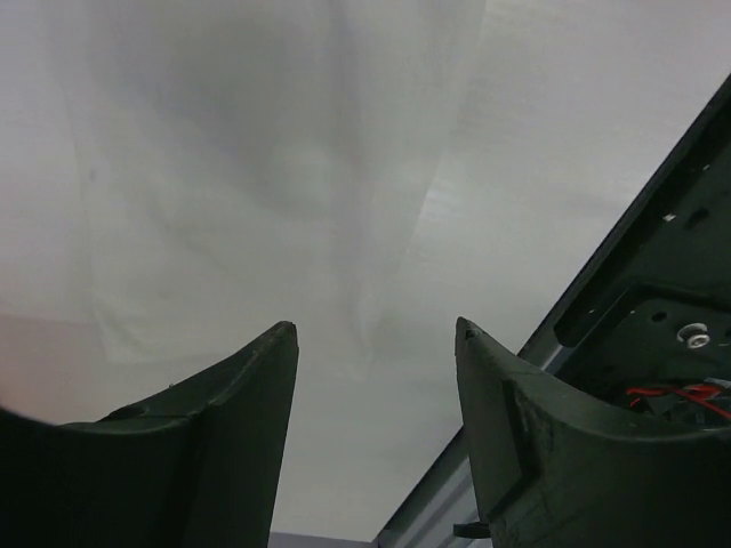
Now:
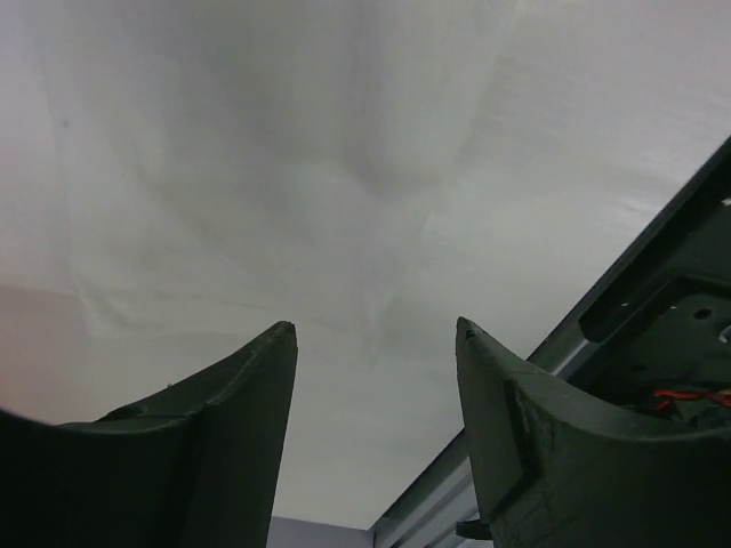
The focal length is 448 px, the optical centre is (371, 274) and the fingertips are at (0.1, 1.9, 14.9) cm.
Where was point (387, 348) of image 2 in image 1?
[380, 360]
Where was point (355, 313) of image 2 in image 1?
[349, 327]
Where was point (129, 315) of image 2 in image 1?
[143, 340]
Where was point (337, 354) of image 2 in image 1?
[333, 367]
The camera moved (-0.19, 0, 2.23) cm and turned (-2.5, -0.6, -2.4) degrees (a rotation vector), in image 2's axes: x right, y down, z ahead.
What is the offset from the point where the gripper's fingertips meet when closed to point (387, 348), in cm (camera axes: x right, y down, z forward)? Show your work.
Same point in image 1: (380, 360)
Lens distortion: small
Corrected for the turn = (380, 360) rotated by (2.5, 0.6, 2.4) degrees = (381, 340)
Disparity in y = 340 - 348 = -8 px, too small to triangulate
Estimated depth ~ 22.5 cm
Right of the camera = (x - centre x) * depth / focal length = (387 - 371) * 22.5 / 448 = 0.8 cm
Down from the camera = (y - centre y) * depth / focal length = (348 - 274) * 22.5 / 448 = 3.7 cm
Offset = (right, down, depth) - fingertips = (0.8, 3.7, 22.5) - (0.1, 1.9, 14.9) = (0.7, 1.8, 7.6) cm
Between the fingers? no
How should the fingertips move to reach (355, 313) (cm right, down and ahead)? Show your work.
Same point in image 1: (349, 327)
Lens distortion: small
Corrected for the turn = (349, 327) rotated by (2.5, 0.6, 2.4) degrees = (352, 306)
Disparity in y = 306 - 313 = -7 px, too small to triangulate
Estimated depth ~ 20.6 cm
Right of the camera = (x - centre x) * depth / focal length = (355 - 371) * 20.6 / 448 = -0.7 cm
Down from the camera = (y - centre y) * depth / focal length = (313 - 274) * 20.6 / 448 = 1.8 cm
Offset = (right, down, depth) - fingertips = (-0.7, 1.8, 20.6) - (0.1, 1.9, 14.9) = (-0.8, -0.1, 5.7) cm
Between the fingers? no
